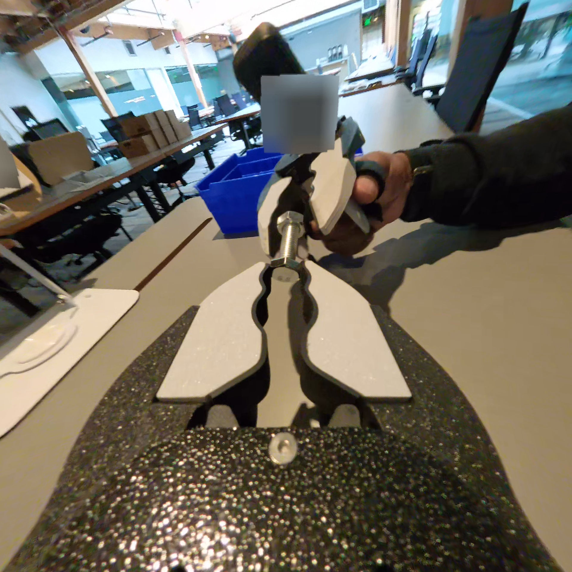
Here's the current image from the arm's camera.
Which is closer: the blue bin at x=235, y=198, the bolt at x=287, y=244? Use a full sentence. Of the blue bin at x=235, y=198 and the bolt at x=287, y=244, nearest the camera position is the bolt.
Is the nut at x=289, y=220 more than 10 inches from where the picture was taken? Nope.
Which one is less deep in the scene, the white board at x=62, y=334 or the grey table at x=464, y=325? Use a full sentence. The white board at x=62, y=334 and the grey table at x=464, y=325 differ in depth, and the closer of them is the grey table.
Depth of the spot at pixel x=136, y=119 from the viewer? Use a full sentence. The spot at pixel x=136, y=119 is at a depth of 85 inches.
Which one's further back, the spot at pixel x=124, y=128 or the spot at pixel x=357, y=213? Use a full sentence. Checking the spot at pixel x=124, y=128 against the spot at pixel x=357, y=213, the farther from the camera turns out to be the spot at pixel x=124, y=128.
